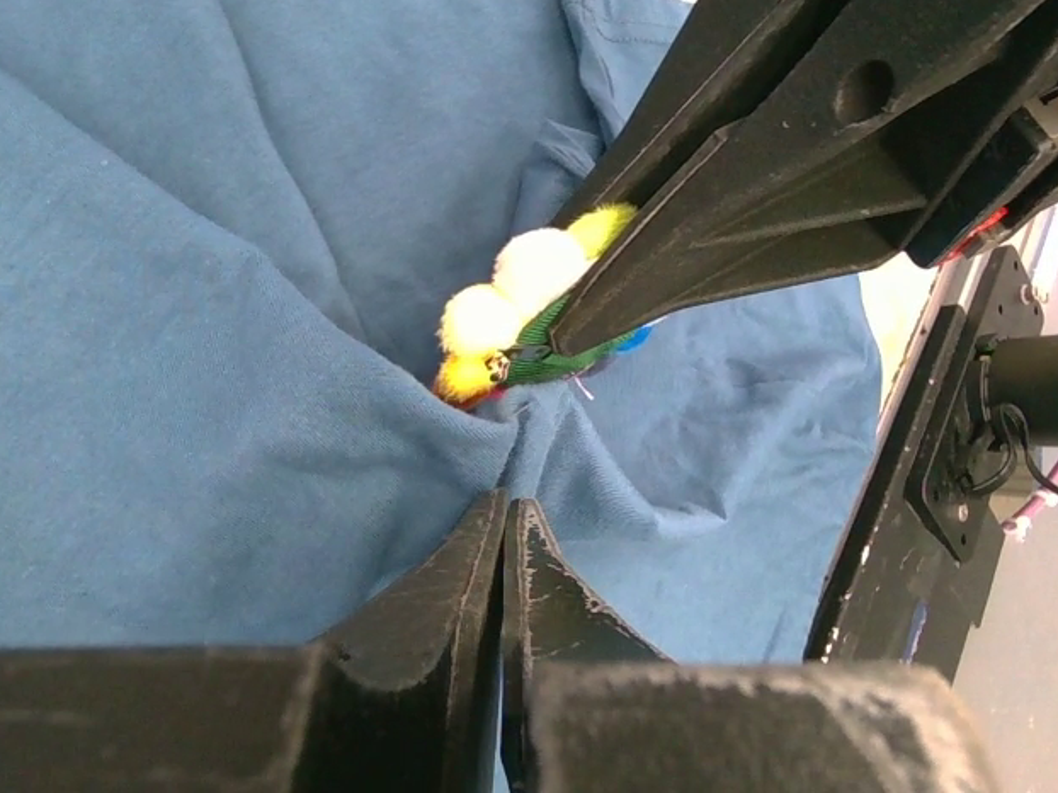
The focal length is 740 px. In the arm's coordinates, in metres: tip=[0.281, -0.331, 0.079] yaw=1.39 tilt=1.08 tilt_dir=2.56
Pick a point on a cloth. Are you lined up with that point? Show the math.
Cloth: at (56, 273)
Where the gripper would land if lowered vertically: (379, 498)
Error right in the picture ≈ -0.078 m
Error up in the picture ≈ 0.047 m
Picture right, in the arm's axes = (cos(yaw), sin(yaw)) = (cos(1.39), sin(1.39)) = (0.180, 0.984)
Picture up, in the arm's axes = (-sin(yaw), cos(yaw)) = (-0.984, 0.180)
Move = error right * picture right + error up * picture up = -0.078 * (0.180, 0.984) + 0.047 * (-0.984, 0.180) = (-0.060, -0.068) m
Goal = tip + move = (0.281, -0.331) + (-0.060, -0.068) = (0.221, -0.399) m
Length of the move = sqrt((-0.060)^2 + (-0.068)^2) = 0.091 m
Lined up (within 0.02 m)? 0.091 >= 0.02, so no
